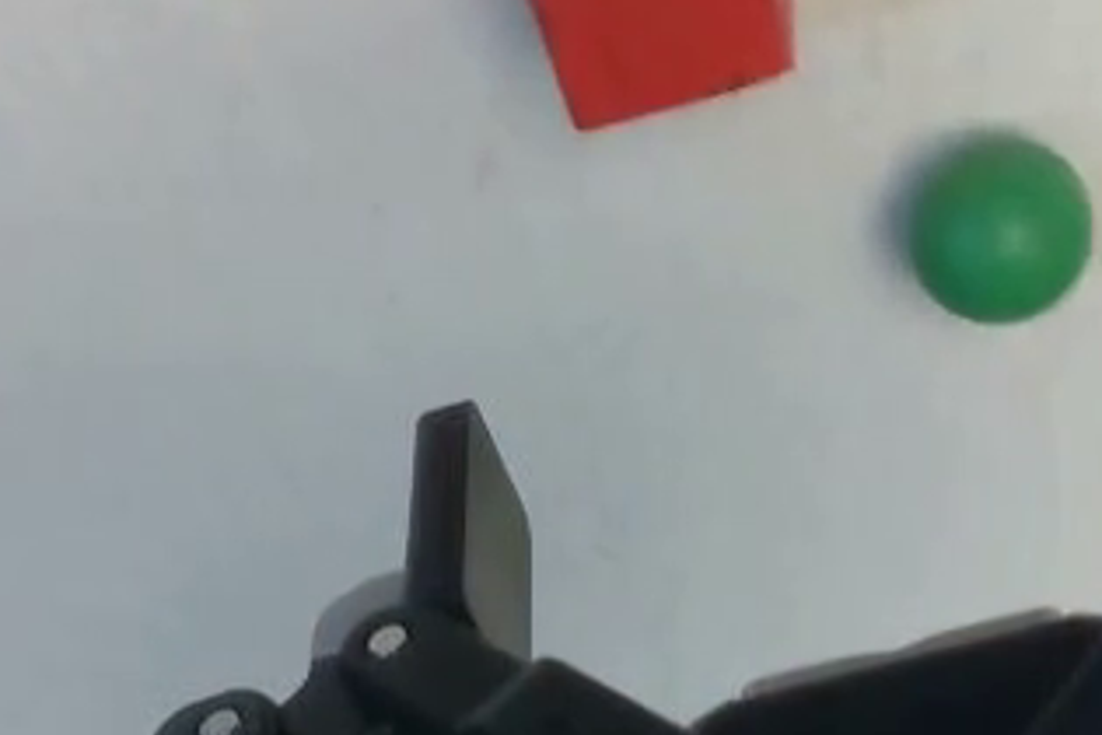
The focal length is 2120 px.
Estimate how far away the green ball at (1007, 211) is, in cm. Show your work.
Actual size: about 4.3 cm
Opposite edges: (926, 293), (1062, 157)
Apparent size = sqrt((1062 - 926)^2 + (293 - 157)^2) = 192 px
Distance = focal length * actual size / apparent size = 2120 * 4.3 / 192 = 47.5 cm
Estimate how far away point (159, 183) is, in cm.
53.1
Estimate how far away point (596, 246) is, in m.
0.54
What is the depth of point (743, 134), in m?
0.52
